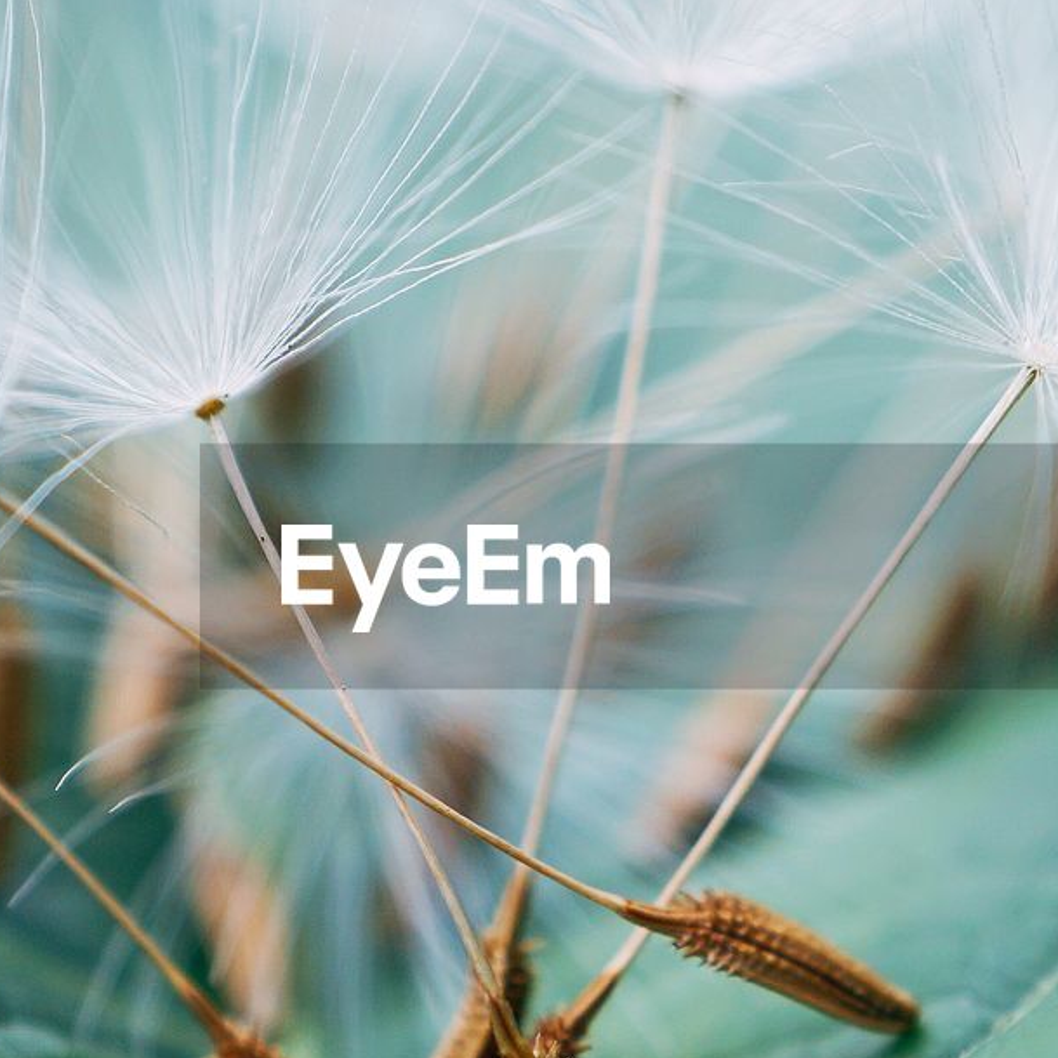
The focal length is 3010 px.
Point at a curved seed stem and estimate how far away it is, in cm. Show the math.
Position in the image: (610, 489)
Edge pixels: (516, 923), (683, 96)
Size in pixels = sqrt((683 - 516)**2 + (923 - 96)**2) = 844 px
Real size ~ 1.0 cm
Depth = focal length * real size / size in pixels = 3010 * 1.0 / 844 = 3.6 cm
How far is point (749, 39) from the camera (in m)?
0.041
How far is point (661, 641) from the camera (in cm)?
4.7
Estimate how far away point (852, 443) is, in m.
0.050
